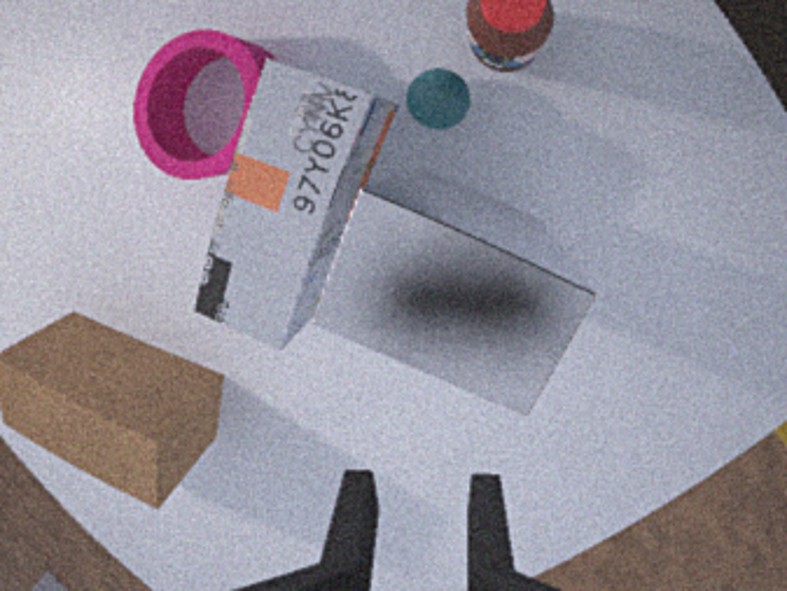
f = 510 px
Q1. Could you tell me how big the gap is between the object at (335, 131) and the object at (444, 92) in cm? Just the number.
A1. 0.8

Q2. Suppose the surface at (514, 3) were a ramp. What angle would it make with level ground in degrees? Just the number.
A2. 0

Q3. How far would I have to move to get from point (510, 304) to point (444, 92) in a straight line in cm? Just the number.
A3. 16.3

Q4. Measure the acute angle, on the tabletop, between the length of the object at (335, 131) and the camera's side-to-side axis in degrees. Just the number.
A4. 68

